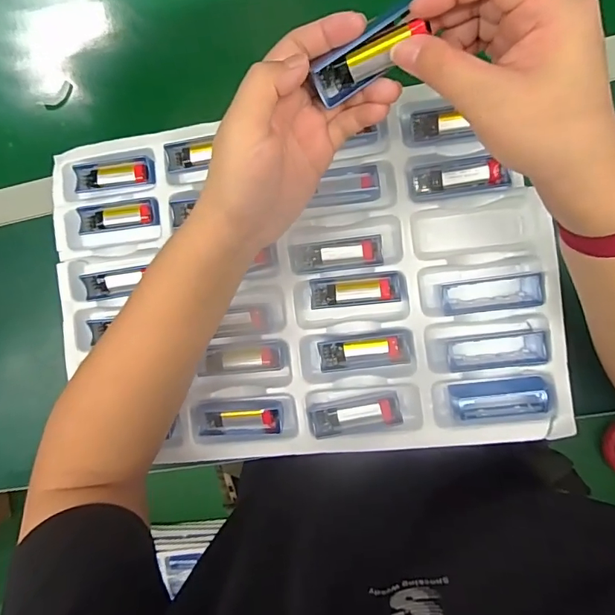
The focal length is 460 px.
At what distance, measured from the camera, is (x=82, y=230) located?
444 millimetres

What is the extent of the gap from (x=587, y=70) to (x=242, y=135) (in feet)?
0.578

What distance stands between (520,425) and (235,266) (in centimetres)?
28.2

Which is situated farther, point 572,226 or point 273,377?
point 273,377

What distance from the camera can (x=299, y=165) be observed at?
30.4 centimetres

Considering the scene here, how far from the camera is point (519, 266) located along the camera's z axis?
409 mm

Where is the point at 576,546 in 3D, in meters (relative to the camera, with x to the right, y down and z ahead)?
(0.169, 0.150, 0.304)

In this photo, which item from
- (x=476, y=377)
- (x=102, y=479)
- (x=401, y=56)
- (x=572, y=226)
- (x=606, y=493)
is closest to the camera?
(x=401, y=56)

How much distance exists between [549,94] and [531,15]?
3.9 cm

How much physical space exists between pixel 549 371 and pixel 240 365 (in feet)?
0.876

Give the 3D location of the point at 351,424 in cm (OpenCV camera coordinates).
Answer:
(3.9, 10.5, 42.0)

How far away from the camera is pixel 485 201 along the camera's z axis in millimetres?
398

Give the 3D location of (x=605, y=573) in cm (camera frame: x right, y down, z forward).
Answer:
(17.3, 15.4, 28.2)

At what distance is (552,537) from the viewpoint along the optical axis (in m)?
0.318

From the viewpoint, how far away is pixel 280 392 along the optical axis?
425 millimetres

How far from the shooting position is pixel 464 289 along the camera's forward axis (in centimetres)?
41.9

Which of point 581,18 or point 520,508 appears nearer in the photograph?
point 581,18

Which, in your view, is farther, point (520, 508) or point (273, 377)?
point (273, 377)

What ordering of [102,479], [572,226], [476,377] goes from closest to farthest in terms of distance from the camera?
[572,226] → [102,479] → [476,377]

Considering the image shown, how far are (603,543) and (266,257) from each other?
0.318 metres

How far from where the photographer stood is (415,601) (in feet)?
0.879

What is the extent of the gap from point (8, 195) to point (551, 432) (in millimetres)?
629

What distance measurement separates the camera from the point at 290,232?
0.417 m
